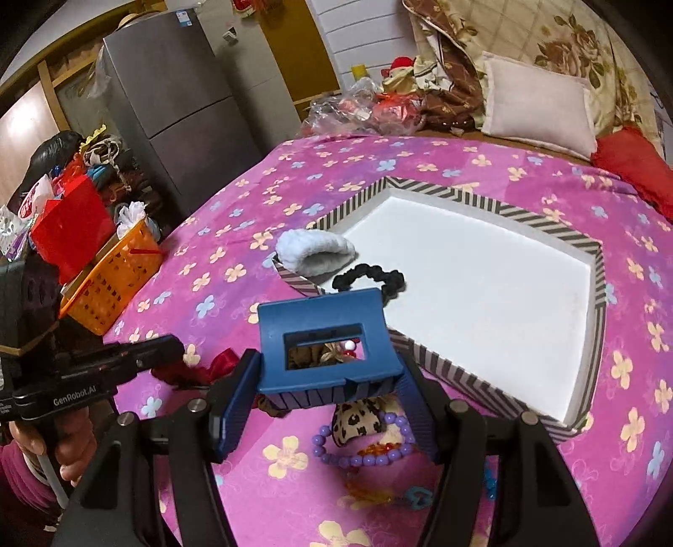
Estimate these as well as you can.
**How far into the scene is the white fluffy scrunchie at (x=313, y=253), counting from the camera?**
Approximately 259 millimetres.

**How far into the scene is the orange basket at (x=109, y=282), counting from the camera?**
Approximately 415 millimetres.

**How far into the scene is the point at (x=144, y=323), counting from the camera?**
Approximately 382 millimetres.

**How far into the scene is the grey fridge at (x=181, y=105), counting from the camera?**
Approximately 877 millimetres.

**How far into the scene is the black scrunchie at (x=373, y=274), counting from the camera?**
Approximately 267 millimetres.

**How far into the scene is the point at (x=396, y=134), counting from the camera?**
Approximately 653 millimetres.

